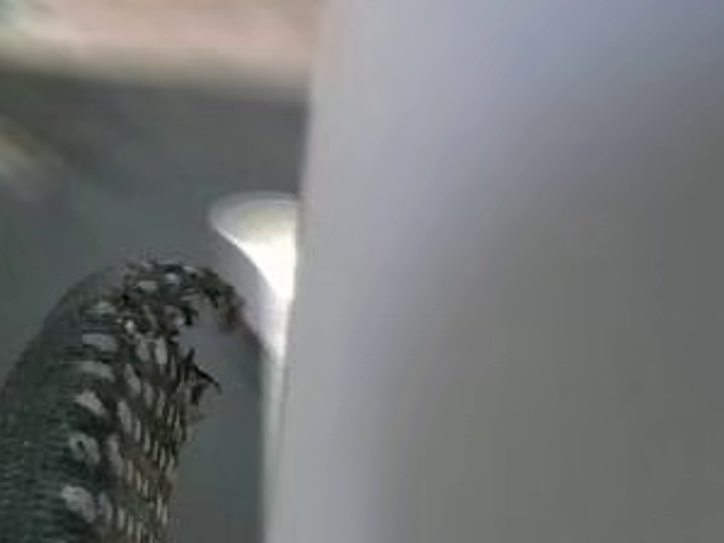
**Question:** Distance of the leg at pixel column 635, row 224 from camera < 3 inches?
1. No 2. Yes
**Answer:** 2

**Question:** Find the depth of the spot at column 449, row 71.
1. 1.0 inches 2. 2.1 inches
**Answer:** 2

**Question:** Check: the spot at column 410, row 461 nearer than 1 inch to camera?
1. Yes 2. No
**Answer:** 2

**Question:** In terms of distance from the camera, does the spot at column 475, row 403 exceed the spot at column 177, row 296?
1. No 2. Yes
**Answer:** 1

**Question:** If you stretched a string from the spot at column 475, row 403 straight to the leg at pixel column 635, row 224, how long would it be?
1. 2.2 inches 2. 0.6 inches 3. 1.1 inches
**Answer:** 2

**Question:** What's the depth to the spot at column 119, row 362?
1. 3.1 inches 2. 0.9 inches 3. 1.6 inches 4. 0.5 inches
**Answer:** 1

**Question:** Please estimate how far the spot at column 458, row 386 lies from the spot at column 500, row 418.
**Answer:** 0.1 inches.

